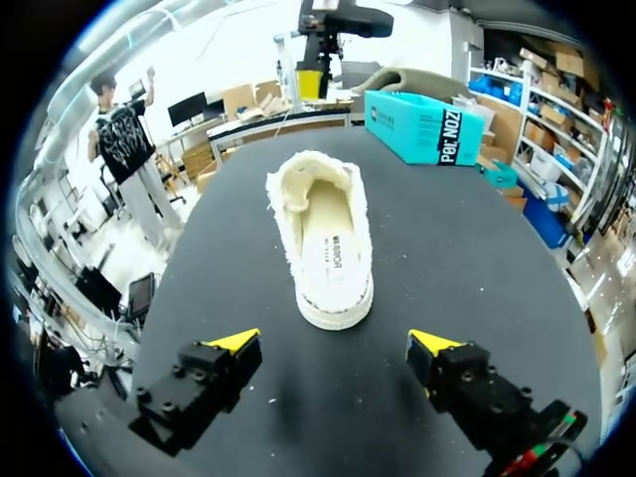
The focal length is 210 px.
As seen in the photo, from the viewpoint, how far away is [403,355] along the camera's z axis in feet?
0.554

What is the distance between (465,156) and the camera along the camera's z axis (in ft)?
1.358

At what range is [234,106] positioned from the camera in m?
1.284

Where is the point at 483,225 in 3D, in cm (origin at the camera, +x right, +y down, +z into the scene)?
(25.7, -4.9, 28.3)

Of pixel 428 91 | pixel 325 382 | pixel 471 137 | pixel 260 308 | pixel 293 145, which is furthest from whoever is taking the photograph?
pixel 428 91

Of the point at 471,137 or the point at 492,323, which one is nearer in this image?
the point at 492,323

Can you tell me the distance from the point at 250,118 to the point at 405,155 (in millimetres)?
1204

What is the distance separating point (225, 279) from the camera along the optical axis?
243 mm

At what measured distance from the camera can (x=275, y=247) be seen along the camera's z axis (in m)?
0.274

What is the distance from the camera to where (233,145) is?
5.654ft

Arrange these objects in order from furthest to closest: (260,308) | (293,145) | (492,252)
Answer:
(293,145)
(492,252)
(260,308)

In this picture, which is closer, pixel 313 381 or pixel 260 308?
pixel 313 381

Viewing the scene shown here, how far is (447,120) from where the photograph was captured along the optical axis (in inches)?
13.40

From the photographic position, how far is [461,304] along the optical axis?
0.196m

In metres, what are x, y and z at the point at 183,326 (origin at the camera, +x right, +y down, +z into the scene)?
(-0.182, 0.089, 0.198)

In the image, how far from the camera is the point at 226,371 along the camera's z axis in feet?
0.215

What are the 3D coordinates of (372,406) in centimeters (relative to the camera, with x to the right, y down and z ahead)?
(3.4, 12.9, 13.9)

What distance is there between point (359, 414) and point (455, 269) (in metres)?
0.199

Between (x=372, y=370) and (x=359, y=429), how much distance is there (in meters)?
0.057

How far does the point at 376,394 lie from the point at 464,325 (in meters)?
0.116

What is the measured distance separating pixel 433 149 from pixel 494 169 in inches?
50.31

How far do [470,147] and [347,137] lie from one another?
37.1 centimetres

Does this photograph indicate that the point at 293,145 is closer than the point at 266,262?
No
